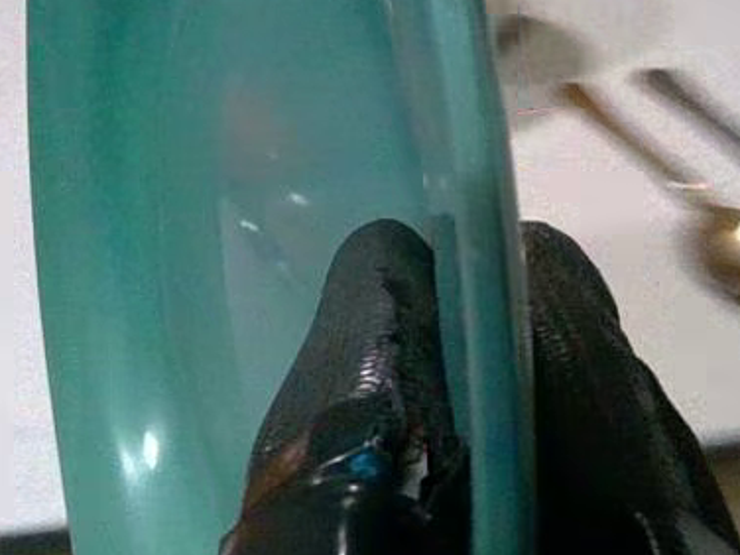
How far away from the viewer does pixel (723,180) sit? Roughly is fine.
31cm

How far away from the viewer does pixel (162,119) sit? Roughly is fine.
18cm

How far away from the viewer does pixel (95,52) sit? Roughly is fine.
19cm

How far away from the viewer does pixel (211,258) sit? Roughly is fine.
18cm

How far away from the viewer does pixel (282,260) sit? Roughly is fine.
15cm

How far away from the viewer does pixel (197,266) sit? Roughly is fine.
18cm

